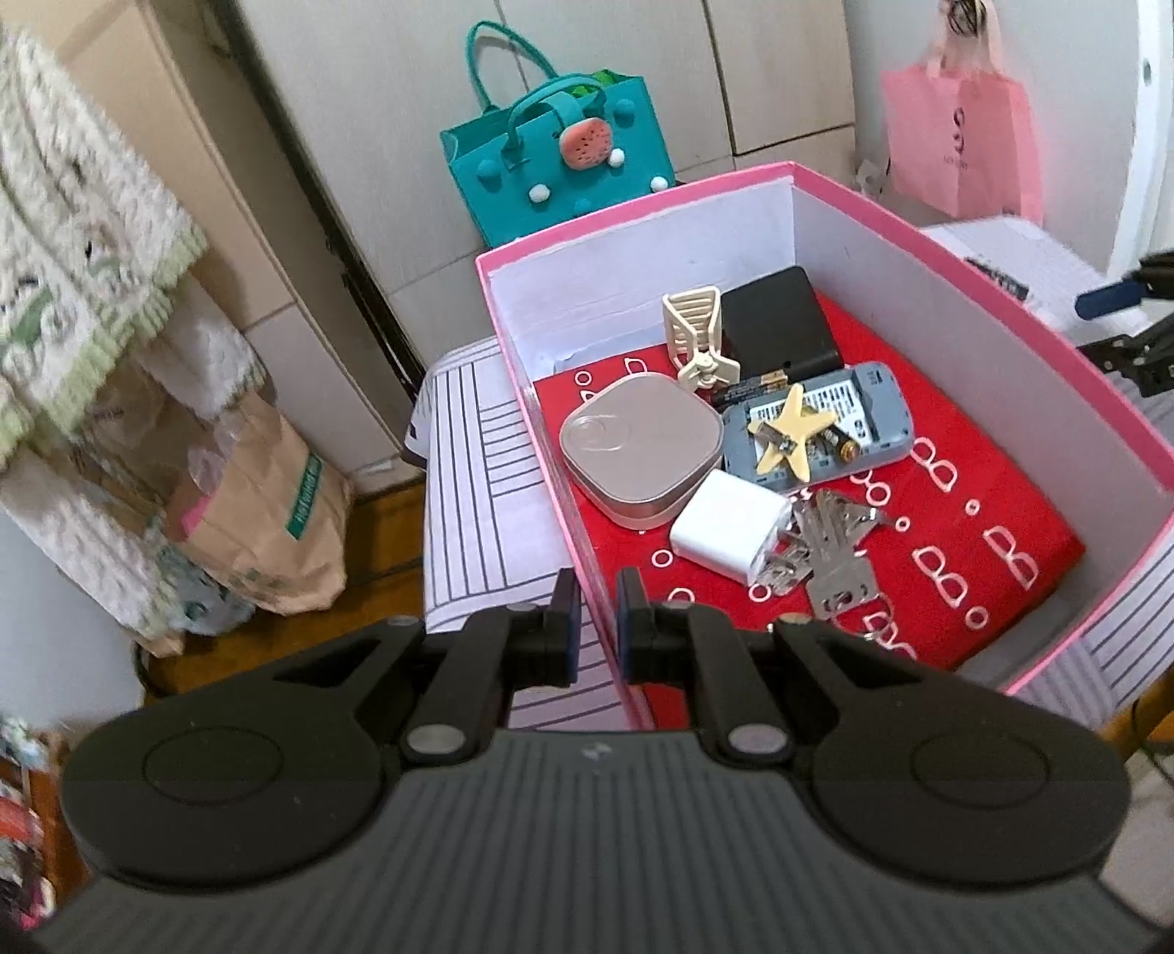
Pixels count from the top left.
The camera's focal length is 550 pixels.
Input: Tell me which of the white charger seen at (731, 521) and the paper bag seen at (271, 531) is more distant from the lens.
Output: The paper bag.
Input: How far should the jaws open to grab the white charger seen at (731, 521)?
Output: Roughly 44 millimeters.
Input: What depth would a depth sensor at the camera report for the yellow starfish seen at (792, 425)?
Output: Roughly 250 millimeters.
